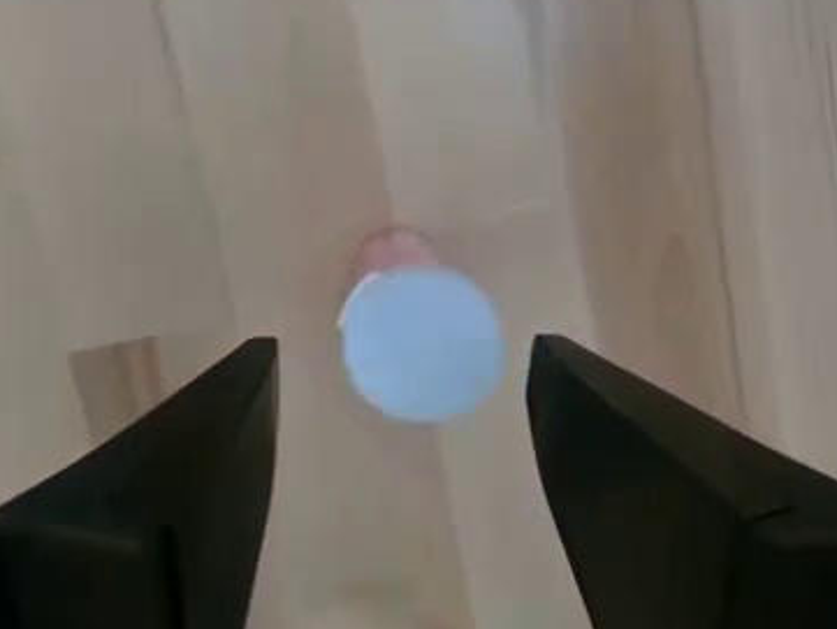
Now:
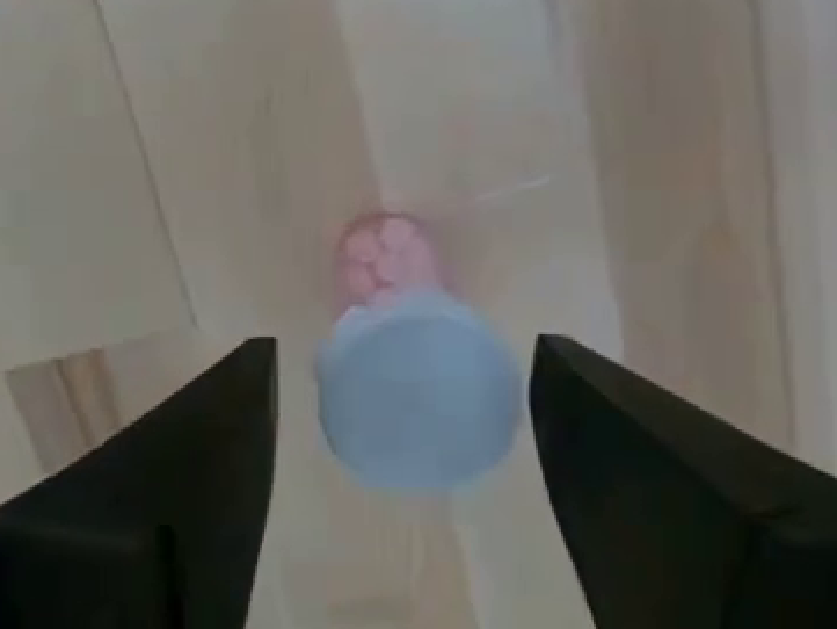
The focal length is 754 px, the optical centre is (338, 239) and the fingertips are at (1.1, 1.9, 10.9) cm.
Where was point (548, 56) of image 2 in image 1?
[533, 106]
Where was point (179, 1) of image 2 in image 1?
[234, 48]
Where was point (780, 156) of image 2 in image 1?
[726, 192]
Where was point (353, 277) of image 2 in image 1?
[367, 276]
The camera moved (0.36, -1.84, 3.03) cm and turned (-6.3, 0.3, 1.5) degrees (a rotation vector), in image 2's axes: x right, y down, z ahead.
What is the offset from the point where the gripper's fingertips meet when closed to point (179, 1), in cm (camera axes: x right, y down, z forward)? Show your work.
Same point in image 1: (234, 48)
Lens distortion: small
Without the rotation = (234, 48) rotated by (6.3, -0.3, -1.5) degrees = (220, -40)
Disparity in x = 220 - 179 = 41 px
Pixels from centre = 220 - 338 = -118 px
Depth = (focal length · move right - pixels from centre · move ahead) / disparity = (754 · 0.36 - (-118) · 3.03) / 41 = (271.44 - (-357.54)) / 41 = 628.98 / 41 = 15.3 cm
Right of the camera = (x - centre x) · depth / focal length = (179 - 338) · 15.3 / 754 = -3.2 cm
Down from the camera = (y - centre y) · depth / focal length = (1 - 239) · 15.3 / 754 = -4.8 cm
Offset = (right, down, depth) - fingertips = (-3.2, -4.8, 15.3) - (1.1, 1.9, 10.9) = (-4.3, -6.7, 4.4) cm
Would closing now pinch that exact spot? no
